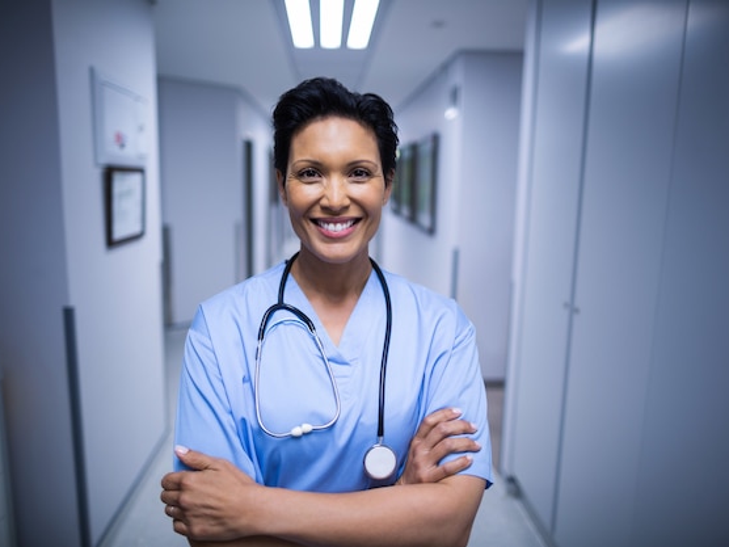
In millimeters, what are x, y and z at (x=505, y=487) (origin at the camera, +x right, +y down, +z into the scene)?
(633, 961, 2264)

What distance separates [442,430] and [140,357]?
69.7 inches

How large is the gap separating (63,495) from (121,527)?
0.37 m

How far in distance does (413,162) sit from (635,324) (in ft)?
12.8

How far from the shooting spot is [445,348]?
0.97 metres

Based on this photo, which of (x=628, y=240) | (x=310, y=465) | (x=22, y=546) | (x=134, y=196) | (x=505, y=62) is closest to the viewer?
(x=310, y=465)

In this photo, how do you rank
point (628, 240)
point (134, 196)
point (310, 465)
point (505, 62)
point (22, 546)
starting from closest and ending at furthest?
point (310, 465) < point (628, 240) < point (22, 546) < point (134, 196) < point (505, 62)

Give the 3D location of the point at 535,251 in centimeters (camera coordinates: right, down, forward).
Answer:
(69, -9, 205)

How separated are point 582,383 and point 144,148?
2013mm

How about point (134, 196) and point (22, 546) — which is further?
point (134, 196)

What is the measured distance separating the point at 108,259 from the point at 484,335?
2507mm

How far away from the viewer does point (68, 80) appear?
5.05 ft

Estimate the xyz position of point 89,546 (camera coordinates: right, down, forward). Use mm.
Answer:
(-956, 948, 1711)

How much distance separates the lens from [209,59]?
3.53m

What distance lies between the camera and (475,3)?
2.39 meters

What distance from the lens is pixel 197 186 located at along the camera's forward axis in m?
4.40

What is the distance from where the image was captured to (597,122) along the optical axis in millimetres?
1565

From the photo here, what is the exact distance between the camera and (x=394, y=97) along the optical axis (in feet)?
18.4

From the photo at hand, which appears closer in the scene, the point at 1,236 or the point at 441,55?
the point at 1,236

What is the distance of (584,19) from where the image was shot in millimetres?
1658

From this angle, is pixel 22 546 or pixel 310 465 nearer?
pixel 310 465

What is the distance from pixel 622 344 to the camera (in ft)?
4.63

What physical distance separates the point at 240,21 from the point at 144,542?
253 centimetres
